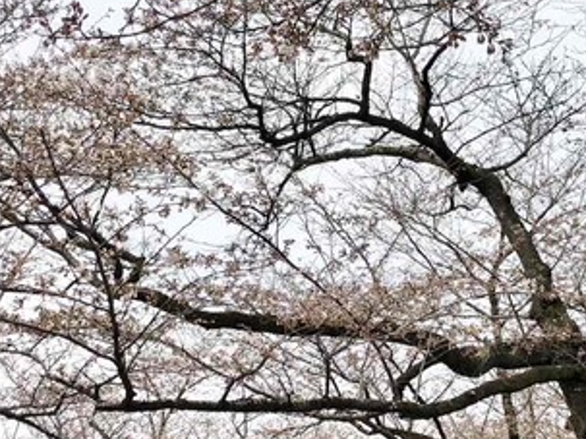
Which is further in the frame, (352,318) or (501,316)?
(501,316)

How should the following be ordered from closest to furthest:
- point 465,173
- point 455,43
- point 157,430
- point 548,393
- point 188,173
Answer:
point 455,43 < point 188,173 < point 465,173 < point 548,393 < point 157,430

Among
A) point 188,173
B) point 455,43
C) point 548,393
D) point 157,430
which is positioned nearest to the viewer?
point 455,43

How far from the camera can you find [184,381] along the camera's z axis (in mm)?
6761

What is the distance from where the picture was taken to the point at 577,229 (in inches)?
341

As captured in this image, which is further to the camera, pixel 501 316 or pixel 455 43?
pixel 501 316

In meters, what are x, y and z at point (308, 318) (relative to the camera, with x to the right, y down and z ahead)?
(0.10, 0.64, 5.78)

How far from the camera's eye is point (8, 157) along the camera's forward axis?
5.64 metres

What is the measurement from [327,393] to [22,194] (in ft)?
7.77

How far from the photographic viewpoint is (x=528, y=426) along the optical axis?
12.1 m

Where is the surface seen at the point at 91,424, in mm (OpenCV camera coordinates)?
(-4165, 4275, 18830)

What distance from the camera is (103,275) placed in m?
4.90

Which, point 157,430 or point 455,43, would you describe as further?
point 157,430

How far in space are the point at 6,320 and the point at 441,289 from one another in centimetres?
322

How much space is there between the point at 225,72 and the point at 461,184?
218 centimetres

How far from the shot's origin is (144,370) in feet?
21.6

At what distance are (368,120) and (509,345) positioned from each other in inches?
73.1

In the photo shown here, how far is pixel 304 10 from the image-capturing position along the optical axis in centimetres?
470

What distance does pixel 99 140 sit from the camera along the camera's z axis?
5672 mm

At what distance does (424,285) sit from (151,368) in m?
2.08

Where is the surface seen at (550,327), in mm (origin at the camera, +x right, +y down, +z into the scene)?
(1854, 780, 6367)

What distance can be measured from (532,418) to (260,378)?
246 inches

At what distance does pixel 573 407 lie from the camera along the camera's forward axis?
6230 millimetres
